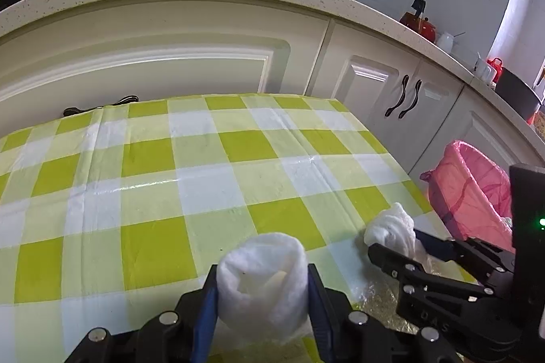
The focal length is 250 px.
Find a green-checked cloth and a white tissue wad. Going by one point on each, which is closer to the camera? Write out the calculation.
Green-checked cloth: at (79, 223), depth ≈ 17.4 cm
White tissue wad: at (261, 277), depth ≈ 11.2 cm
Depths: 11.2 < 17.4
Answer: white tissue wad
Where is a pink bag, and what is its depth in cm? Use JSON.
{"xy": [468, 190], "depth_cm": 23.8}
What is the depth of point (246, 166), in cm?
25.7
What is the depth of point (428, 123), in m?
0.654
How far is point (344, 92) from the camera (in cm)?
46.2
